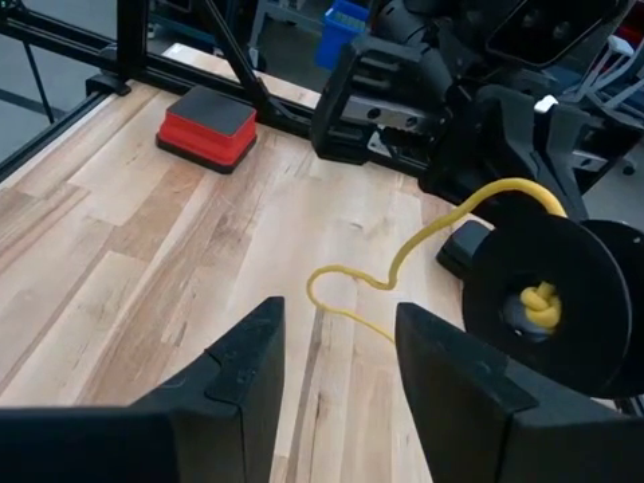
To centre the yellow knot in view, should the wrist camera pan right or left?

right

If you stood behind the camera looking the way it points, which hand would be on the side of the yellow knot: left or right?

right

